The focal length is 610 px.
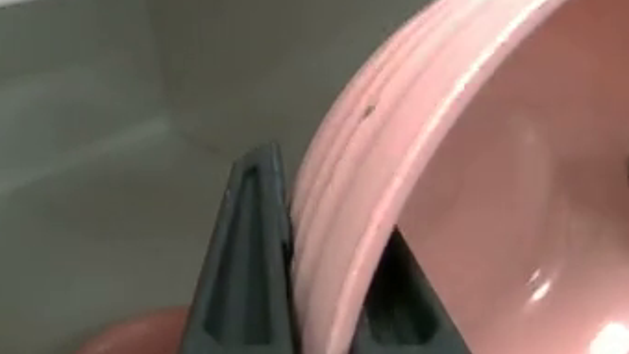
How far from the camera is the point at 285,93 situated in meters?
0.53

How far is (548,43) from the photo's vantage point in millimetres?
143

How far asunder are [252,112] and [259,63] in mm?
52

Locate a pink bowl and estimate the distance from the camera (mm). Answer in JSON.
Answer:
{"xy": [554, 288], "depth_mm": 176}

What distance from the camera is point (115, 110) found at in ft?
2.21

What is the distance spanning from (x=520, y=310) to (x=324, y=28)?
33.4 cm

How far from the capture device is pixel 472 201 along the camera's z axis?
161 millimetres

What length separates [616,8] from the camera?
0.439 ft

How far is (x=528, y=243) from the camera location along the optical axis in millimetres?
172

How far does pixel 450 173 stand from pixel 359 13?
30.7 cm

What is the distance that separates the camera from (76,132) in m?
0.65

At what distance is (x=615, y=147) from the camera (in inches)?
6.39

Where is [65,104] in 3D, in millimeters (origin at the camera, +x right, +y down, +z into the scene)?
(-261, -75, 623)

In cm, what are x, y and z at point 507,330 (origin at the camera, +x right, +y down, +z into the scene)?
(5.3, 4.3, 17.3)
